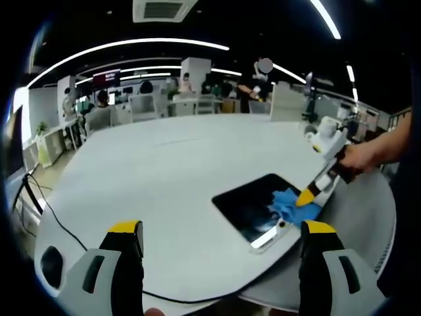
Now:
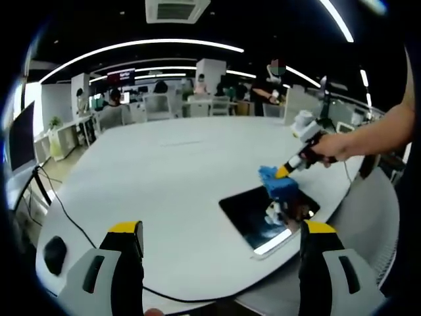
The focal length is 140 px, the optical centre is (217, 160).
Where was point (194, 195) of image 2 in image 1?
[187, 194]
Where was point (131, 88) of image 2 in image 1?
[116, 89]
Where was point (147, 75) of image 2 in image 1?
[132, 75]
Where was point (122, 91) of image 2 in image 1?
[108, 93]
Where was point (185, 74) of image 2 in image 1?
[170, 74]
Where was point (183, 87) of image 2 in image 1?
[168, 87]
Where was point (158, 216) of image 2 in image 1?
[152, 217]
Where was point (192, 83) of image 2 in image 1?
[177, 83]
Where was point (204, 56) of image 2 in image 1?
[189, 55]
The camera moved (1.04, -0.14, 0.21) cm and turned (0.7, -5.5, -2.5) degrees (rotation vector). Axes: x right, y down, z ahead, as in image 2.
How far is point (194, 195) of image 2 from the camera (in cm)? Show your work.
Same point in image 1: (187, 194)
Lens distortion: small
Corrected for the turn = (187, 194) rotated by (-0.7, 5.5, 2.5) degrees = (199, 194)
Shift in x = 199 - 194 = 5 px, too small to triangulate
Depth ≈ 32.6 cm
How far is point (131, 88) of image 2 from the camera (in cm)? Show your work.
Same point in image 1: (116, 89)
Lens distortion: too large to triangulate
Depth ≈ 222.0 cm
